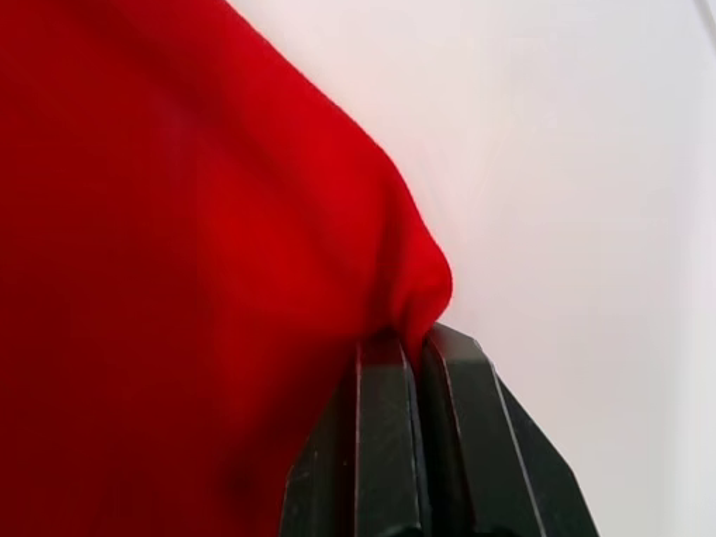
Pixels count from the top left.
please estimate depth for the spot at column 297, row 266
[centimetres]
9.3

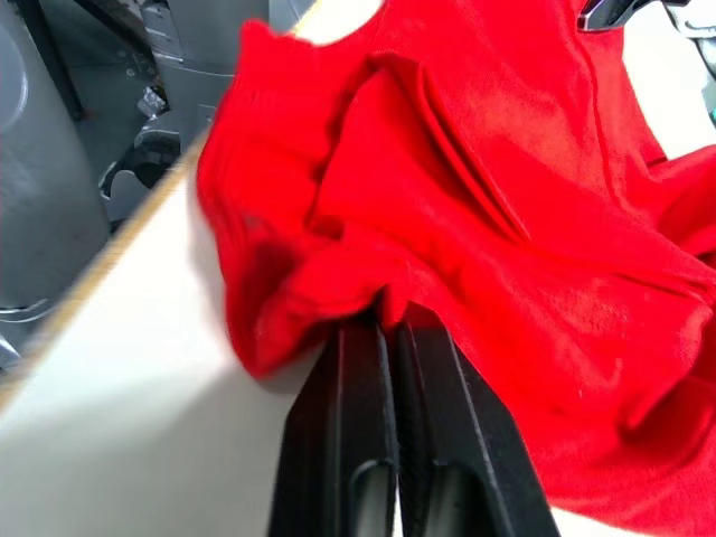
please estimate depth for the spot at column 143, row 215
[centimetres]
9.6

